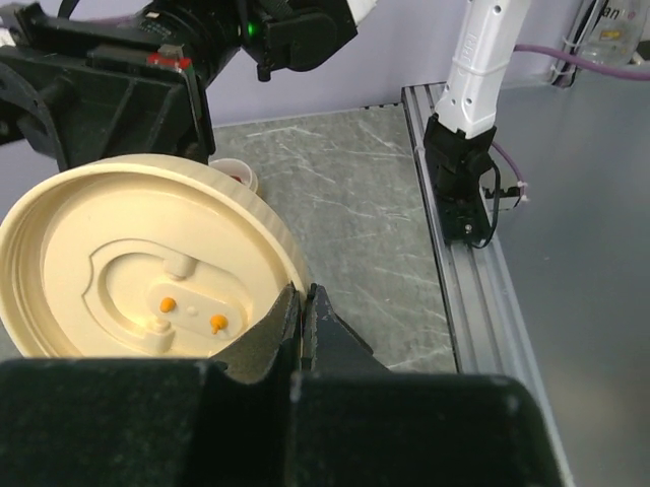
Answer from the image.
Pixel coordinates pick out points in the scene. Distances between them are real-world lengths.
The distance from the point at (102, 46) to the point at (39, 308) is thirteen centimetres.
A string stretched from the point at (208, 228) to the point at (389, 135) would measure sixty-six centimetres.
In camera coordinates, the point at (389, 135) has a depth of seventy-four centimetres.
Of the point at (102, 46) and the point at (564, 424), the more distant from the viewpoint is the point at (564, 424).
